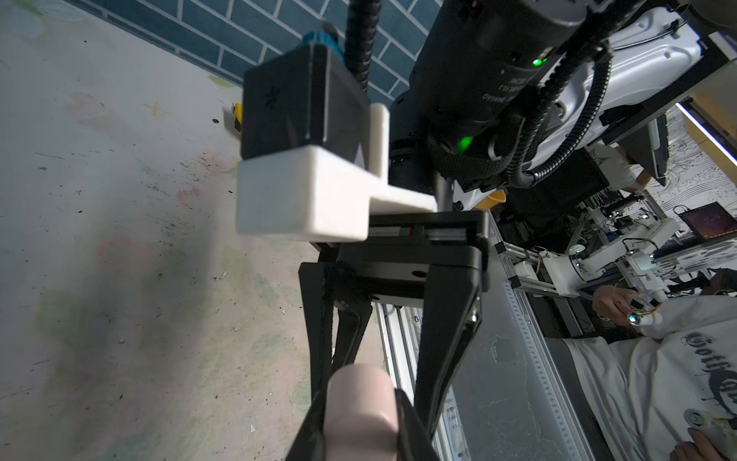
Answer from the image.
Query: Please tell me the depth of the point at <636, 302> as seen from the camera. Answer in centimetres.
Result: The camera is 78.2 centimetres from the point at <636, 302>.
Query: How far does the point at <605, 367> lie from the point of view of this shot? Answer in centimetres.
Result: 81.6 centimetres, roughly.
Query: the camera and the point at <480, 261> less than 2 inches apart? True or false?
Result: false
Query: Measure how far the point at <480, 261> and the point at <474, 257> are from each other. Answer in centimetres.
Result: About 0.4 centimetres.
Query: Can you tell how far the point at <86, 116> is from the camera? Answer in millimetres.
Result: Its depth is about 283 millimetres.
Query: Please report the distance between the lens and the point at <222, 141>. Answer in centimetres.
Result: That's 36.8 centimetres.
